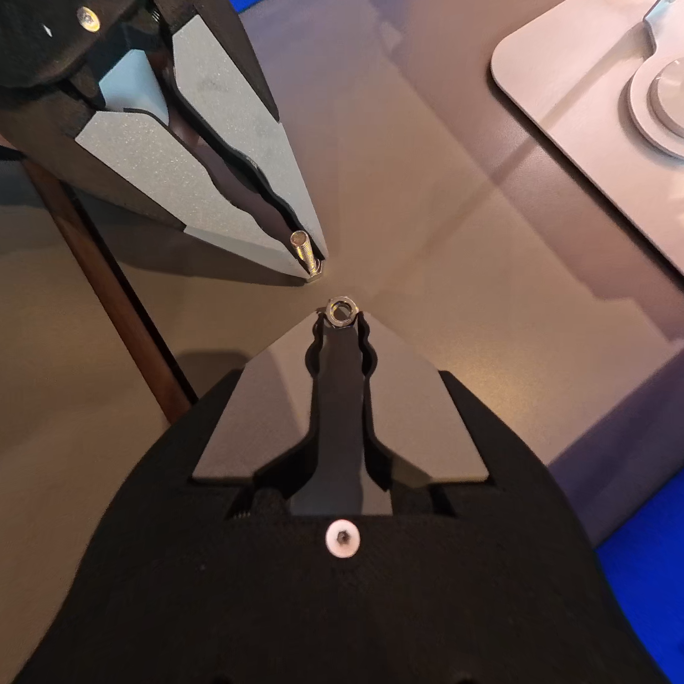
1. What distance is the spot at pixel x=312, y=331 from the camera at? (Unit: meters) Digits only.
0.115
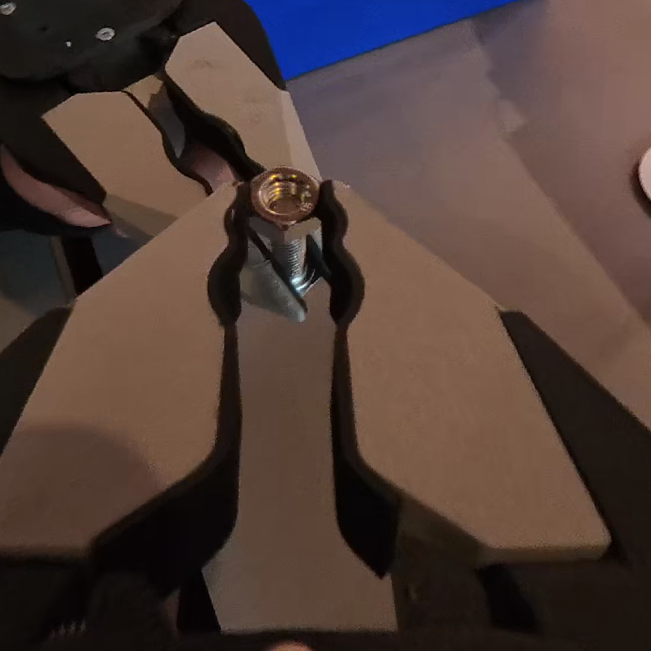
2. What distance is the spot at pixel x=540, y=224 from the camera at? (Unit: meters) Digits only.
0.328
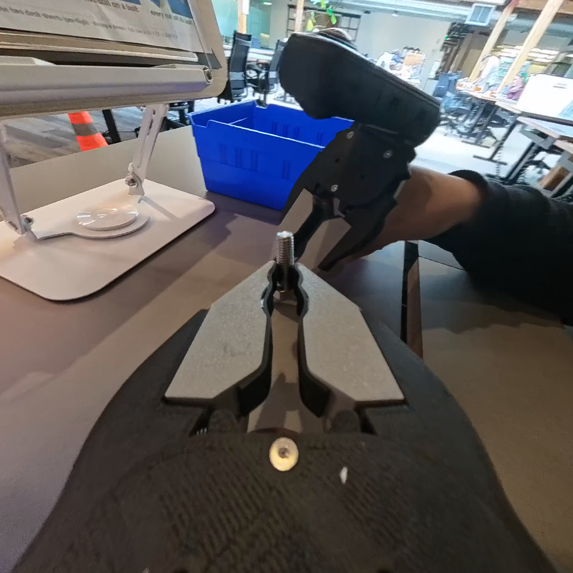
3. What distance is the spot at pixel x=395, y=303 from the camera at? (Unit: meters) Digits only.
0.261
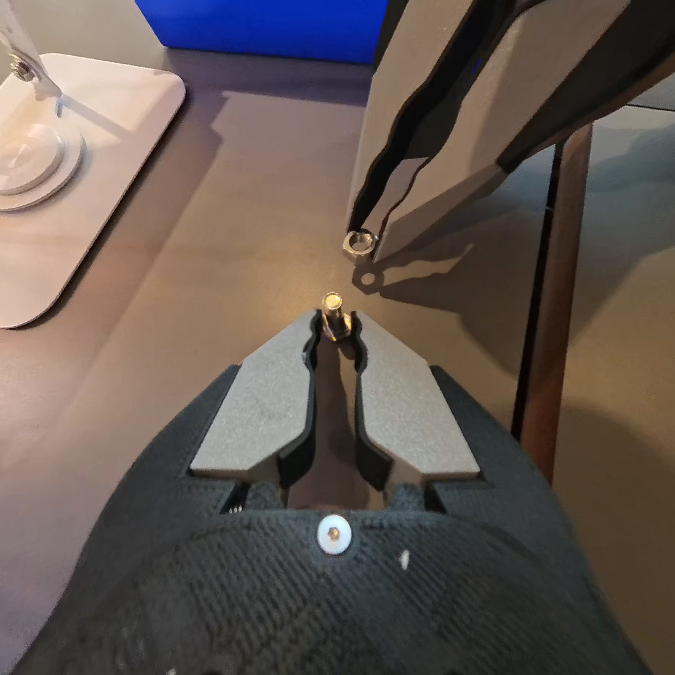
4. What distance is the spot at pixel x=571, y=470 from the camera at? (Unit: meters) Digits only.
0.132
